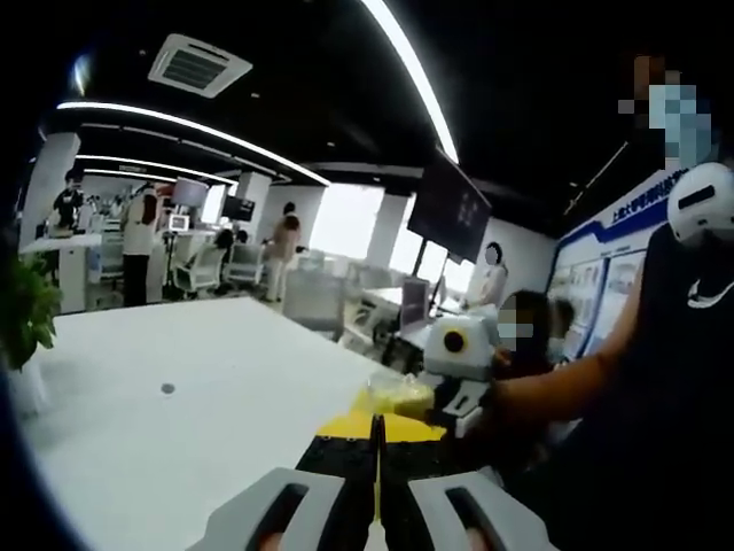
<question>Could you figure out which of the spot at pixel column 479, row 242 and the spot at pixel column 239, row 332 is farther away?</question>
<answer>It would be the spot at pixel column 479, row 242.</answer>
<question>Which is closest to the camera between the spot at pixel column 271, row 375 and the spot at pixel column 351, row 202?</question>
<answer>the spot at pixel column 271, row 375</answer>
<question>Identify the one closer to the camera: the spot at pixel column 282, row 462 or the spot at pixel column 413, row 165.</question>
<answer>The spot at pixel column 282, row 462 is closer to the camera.</answer>
<question>What is the distance between the camera and the spot at pixel column 307, row 122, in centimetres?</question>
<answer>The depth is 268.0 centimetres.</answer>
<question>Please compute the straight-line distance between the spot at pixel column 239, row 332 and the spot at pixel column 282, row 462. I need it in centimetres.</question>
<answer>approx 57.3 centimetres</answer>
